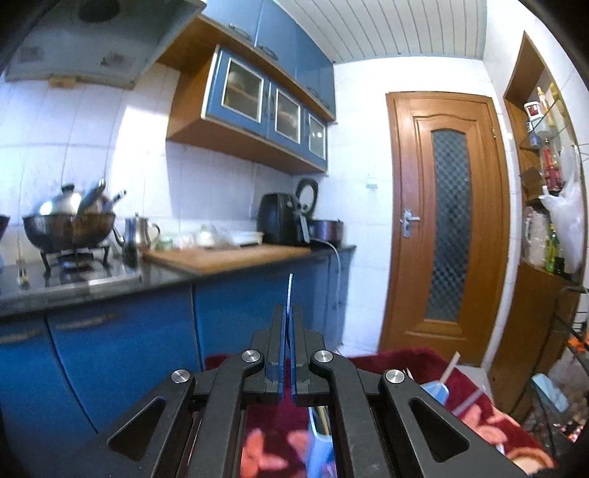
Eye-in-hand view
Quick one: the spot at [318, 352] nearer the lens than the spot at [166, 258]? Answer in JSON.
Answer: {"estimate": true}
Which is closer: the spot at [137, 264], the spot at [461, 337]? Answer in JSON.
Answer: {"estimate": "spot at [137, 264]"}
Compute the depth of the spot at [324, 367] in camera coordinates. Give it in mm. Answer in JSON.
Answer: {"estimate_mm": 72}
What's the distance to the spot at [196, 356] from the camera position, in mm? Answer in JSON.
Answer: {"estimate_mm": 544}
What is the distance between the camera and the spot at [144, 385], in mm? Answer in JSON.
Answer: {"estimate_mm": 399}
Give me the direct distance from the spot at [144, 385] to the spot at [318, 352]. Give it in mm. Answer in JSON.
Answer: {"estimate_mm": 564}
